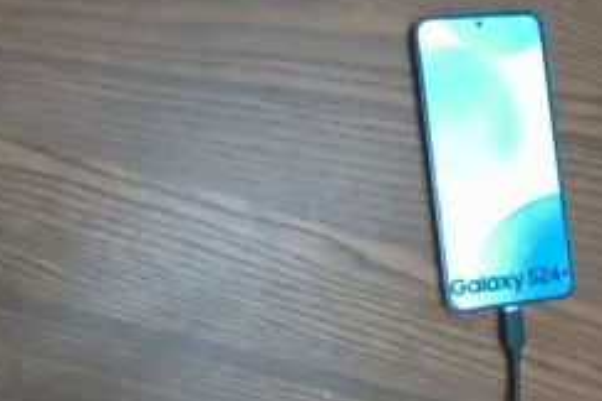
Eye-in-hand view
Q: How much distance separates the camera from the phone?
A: Looks like 0.430 meters.
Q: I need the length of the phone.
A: around 0.155 meters
